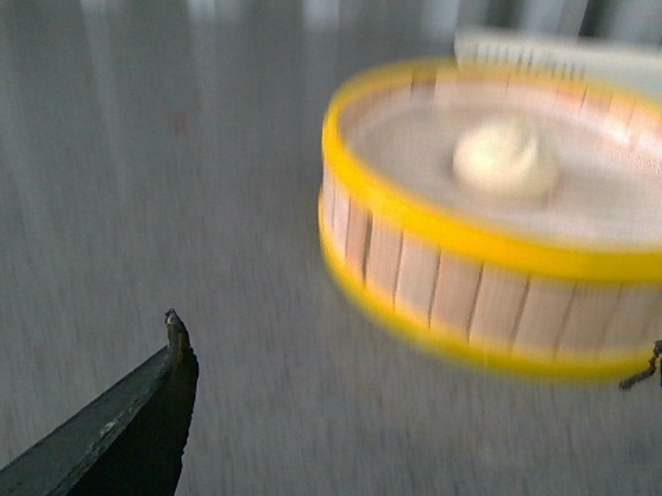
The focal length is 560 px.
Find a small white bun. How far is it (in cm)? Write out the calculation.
Pixel: (503, 158)
Edge pixels: (454, 157), (555, 157)
Apparent size = 555 - 454 = 101 px
Actual size ≈ 5.3 cm
Distance from the camera = focal length × actual size / apparent size = 560 × 5.3 / 101 = 29.4 cm
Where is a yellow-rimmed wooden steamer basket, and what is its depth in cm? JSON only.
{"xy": [506, 294], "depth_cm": 21.2}
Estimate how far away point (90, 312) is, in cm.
24.8
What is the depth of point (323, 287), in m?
0.27
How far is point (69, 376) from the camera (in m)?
0.22
